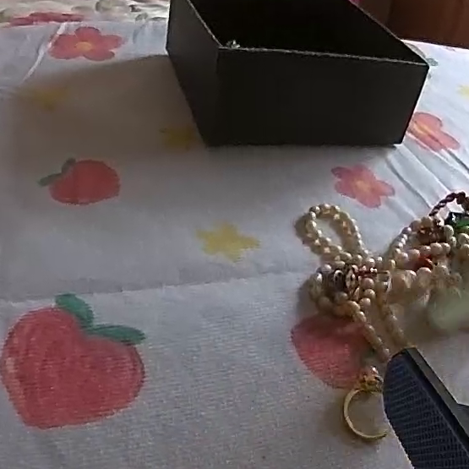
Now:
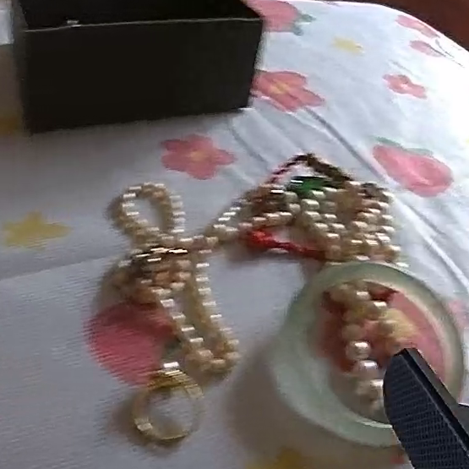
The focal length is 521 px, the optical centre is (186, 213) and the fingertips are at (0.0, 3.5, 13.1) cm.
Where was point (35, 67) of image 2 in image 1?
[225, 83]
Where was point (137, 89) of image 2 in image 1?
[312, 117]
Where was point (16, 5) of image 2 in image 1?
[197, 20]
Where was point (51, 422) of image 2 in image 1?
[262, 420]
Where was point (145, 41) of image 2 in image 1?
[328, 74]
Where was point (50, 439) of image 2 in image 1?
[262, 435]
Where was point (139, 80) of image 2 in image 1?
[315, 109]
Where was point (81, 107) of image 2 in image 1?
[259, 127]
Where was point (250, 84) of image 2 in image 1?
[407, 123]
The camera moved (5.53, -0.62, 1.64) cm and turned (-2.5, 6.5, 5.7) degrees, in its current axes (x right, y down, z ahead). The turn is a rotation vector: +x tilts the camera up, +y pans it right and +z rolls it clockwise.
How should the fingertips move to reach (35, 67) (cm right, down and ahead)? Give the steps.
In image 1: (225, 83)
Lens distortion: too large to triangulate
Depth ≈ 22.9 cm
Right of the camera ≈ -7.1 cm
Down from the camera ≈ -6.8 cm
From the fingertips = (right, down, depth) - fingertips = (-7.1, -6.8, 22.9) - (0.0, 3.5, 13.1) = (-7.1, -10.3, 9.8) cm
Would the fingertips close on that exact spot? no
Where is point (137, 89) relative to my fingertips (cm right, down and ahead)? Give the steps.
In image 1: (312, 117)
Lens distortion: small
Without the rotation = (312, 117) rotated by (2.5, -6.5, -5.7) degrees = (241, 86)
Shift in x = 241 - 137 = 104 px
Pixels from centre = 241 - 186 = 55 px
Depth = (focal length · move right - pixels from centre · move ahead) / shift = (521 · 5.53 - 55 · 1.64) / 104 = (2881.13 - 90.2) / 104 = 2790.93 / 104 = 26.8 cm
Right of the camera = (x - centre x) · depth / focal length = (137 - 186) · 26.8 / 521 = -2.5 cm
Down from the camera = (y - centre y) · depth / focal length = (89 - 213) · 26.8 / 521 = -6.4 cm
From the fingertips = (right, down, depth) - fingertips = (-2.5, -6.4, 26.8) - (0.0, 3.5, 13.1) = (-2.5, -9.9, 13.7) cm
Would the fingertips close on that exact spot? no
